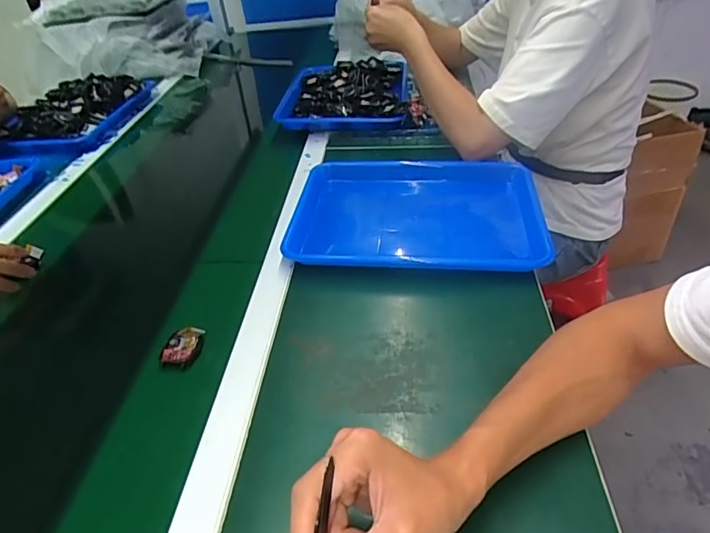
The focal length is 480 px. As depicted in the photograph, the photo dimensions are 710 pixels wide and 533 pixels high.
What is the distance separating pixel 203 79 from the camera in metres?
1.30

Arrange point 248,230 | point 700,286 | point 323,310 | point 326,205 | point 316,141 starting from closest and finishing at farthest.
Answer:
point 700,286, point 323,310, point 326,205, point 316,141, point 248,230

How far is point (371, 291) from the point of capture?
59.4cm

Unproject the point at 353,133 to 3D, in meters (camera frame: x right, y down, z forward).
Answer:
(-0.003, -0.241, 0.878)

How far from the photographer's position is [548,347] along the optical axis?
0.43 meters

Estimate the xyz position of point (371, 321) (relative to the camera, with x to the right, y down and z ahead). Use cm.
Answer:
(1.8, 6.1, 53.8)

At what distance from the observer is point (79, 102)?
3.286 feet

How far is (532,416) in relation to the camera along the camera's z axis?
36.4 cm

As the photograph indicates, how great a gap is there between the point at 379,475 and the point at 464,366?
0.676 feet

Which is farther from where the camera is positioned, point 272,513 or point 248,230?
point 248,230

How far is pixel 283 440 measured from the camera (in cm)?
42.2

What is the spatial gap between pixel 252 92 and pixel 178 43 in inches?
14.35

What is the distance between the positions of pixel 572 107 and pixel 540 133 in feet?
0.20

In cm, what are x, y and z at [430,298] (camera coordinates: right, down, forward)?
(8.9, 3.8, 57.4)

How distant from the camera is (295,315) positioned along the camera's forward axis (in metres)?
0.54

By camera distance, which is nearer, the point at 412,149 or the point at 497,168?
the point at 497,168

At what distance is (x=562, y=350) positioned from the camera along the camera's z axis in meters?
0.42

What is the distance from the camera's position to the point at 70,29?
121.5 centimetres

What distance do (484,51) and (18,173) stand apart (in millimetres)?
949

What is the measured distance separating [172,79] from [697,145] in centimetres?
144.8

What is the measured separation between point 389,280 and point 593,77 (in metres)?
0.46

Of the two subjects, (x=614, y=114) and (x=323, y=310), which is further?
(x=614, y=114)

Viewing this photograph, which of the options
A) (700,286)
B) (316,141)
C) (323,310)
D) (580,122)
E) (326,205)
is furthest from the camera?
(316,141)
